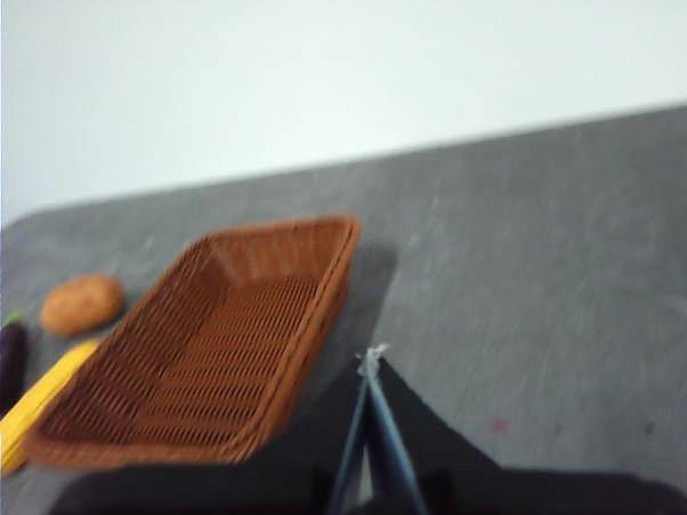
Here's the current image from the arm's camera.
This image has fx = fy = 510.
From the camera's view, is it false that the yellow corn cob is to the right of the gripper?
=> Yes
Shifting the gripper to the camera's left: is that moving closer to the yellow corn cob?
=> Yes
